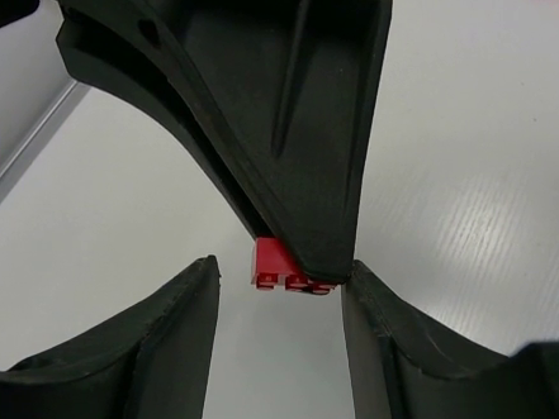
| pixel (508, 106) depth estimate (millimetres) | 436 |
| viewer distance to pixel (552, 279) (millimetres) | 360 |
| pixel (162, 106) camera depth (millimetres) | 163 |
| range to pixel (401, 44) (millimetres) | 501 |
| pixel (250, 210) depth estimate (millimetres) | 146 |
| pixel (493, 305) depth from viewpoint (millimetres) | 362 |
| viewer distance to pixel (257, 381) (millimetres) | 382 |
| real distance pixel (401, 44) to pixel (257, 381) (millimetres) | 352 |
